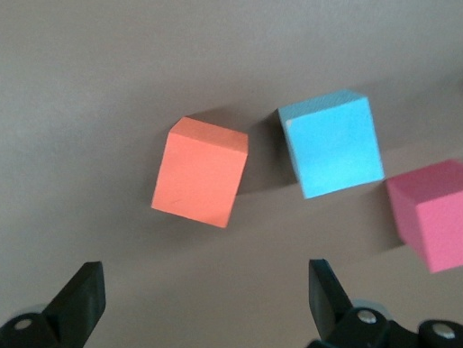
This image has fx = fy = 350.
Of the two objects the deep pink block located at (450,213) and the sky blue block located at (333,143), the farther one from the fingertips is the deep pink block.
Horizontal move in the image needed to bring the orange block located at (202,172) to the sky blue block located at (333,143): right.
